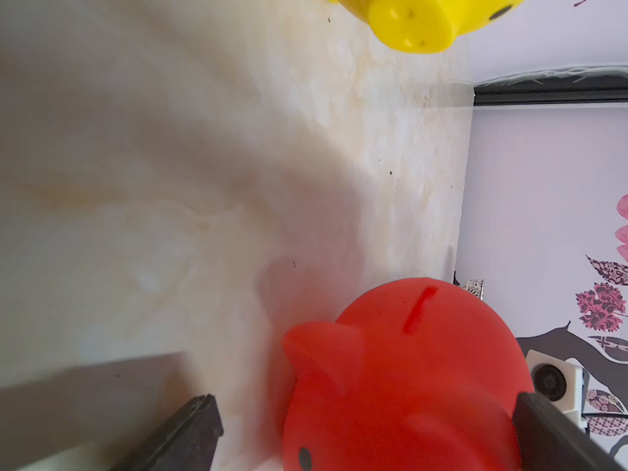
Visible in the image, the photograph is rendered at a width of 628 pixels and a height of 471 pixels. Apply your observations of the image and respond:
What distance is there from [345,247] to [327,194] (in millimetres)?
39

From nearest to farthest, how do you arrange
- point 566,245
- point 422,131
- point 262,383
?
point 262,383, point 422,131, point 566,245

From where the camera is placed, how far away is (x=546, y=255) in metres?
0.60

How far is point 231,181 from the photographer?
0.11 meters

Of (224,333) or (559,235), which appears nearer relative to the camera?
(224,333)

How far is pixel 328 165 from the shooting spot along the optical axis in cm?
16.3

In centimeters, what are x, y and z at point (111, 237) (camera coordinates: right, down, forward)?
(-4.5, 0.0, 8.2)

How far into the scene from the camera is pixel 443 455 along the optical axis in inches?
3.30

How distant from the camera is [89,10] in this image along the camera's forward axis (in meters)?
0.07

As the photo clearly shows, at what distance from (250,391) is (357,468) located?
0.05 metres

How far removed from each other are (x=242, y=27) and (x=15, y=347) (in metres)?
0.09

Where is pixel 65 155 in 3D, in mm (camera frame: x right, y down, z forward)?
(-48, -15, 73)

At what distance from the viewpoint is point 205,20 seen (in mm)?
95

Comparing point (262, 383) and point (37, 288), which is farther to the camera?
point (262, 383)

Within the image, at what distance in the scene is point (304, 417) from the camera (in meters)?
0.11

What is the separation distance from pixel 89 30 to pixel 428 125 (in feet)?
1.07

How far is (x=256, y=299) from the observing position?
0.419ft

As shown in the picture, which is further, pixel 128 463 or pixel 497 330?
pixel 497 330

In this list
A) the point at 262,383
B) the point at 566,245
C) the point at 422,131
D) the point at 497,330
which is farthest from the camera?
the point at 566,245

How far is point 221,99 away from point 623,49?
74.7 centimetres

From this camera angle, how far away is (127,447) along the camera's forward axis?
92mm

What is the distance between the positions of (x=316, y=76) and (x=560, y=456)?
14.7cm

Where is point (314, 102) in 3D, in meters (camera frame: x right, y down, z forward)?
(0.001, -0.055, 0.146)
